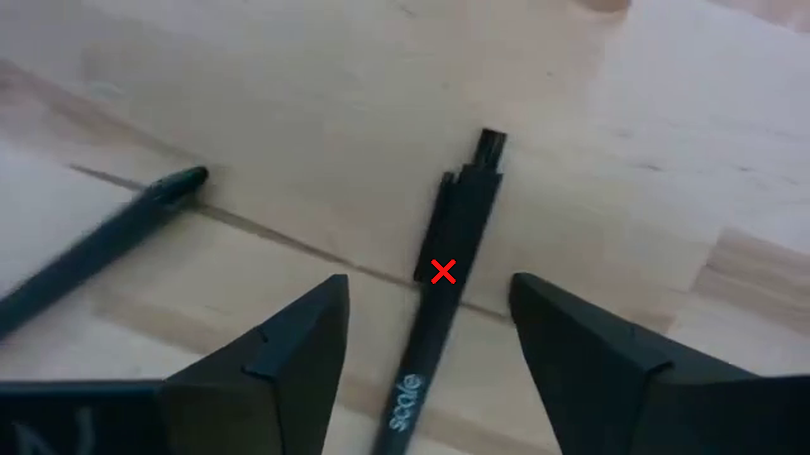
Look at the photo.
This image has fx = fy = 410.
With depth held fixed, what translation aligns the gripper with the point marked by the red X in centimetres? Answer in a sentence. The horizontal and vertical correction to target the point marked by the red X is 0.1cm left and 0.8cm up.
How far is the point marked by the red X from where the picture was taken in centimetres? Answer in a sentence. Measured from the camera, the point marked by the red X is 10.5cm away.
